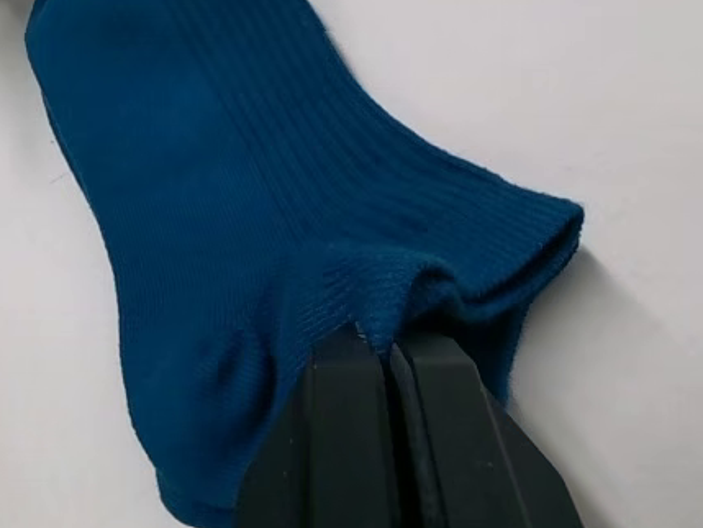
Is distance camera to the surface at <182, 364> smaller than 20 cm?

yes

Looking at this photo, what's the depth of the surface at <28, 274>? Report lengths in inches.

6.8 in, roughly.

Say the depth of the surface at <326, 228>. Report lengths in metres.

Roughly 0.143 m from the viewpoint.

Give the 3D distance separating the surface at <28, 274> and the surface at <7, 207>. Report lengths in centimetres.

That's roughly 2.9 cm.

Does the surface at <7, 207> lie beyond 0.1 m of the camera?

yes

